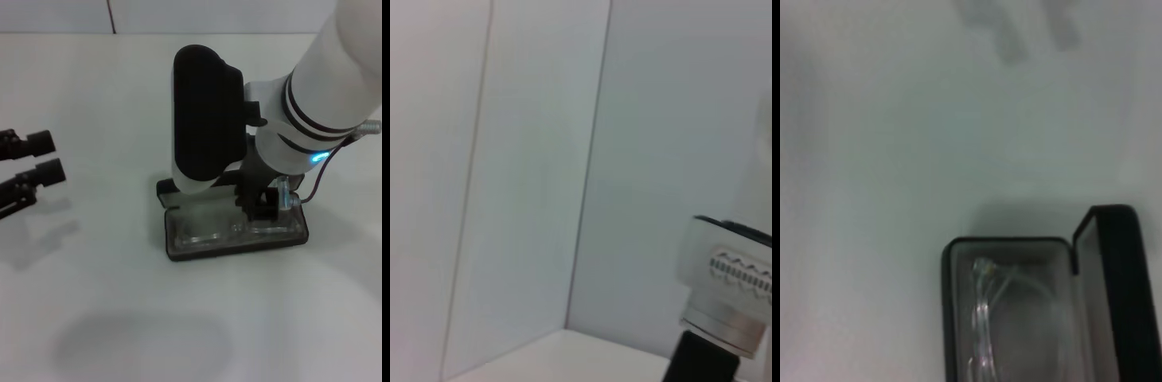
The surface at (x=1158, y=227) has a depth from the camera of 11.5 in.
distance from the surface at (x=962, y=91) to the surface at (x=851, y=369) is roughly 6.2 in
The distance between the lens and the surface at (x=906, y=368) is 9.3 in.
